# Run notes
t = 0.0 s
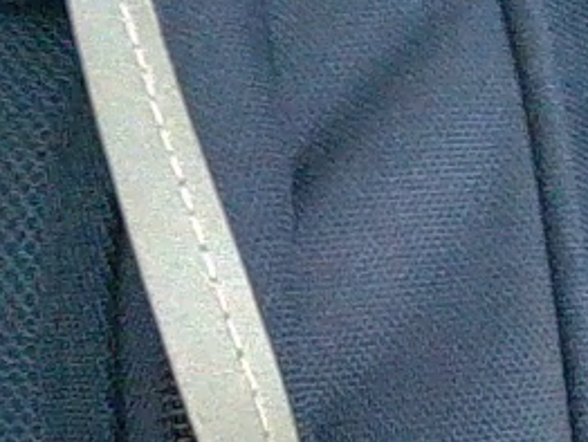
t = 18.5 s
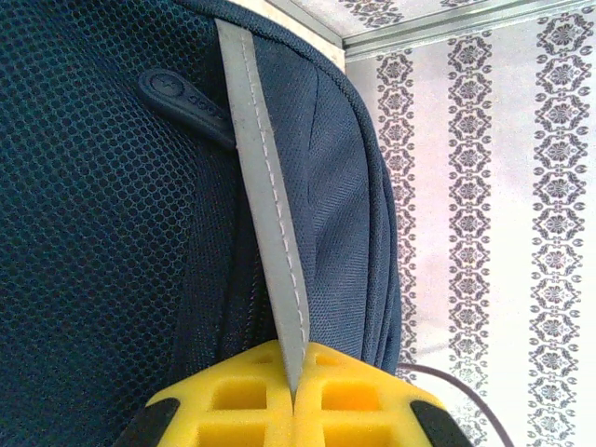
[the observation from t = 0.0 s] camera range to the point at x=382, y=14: 11.0 cm
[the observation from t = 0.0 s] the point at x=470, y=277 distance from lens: 10.5 cm
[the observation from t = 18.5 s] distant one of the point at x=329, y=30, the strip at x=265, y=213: the point at x=329, y=30
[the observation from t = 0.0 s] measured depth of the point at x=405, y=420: 9.9 cm
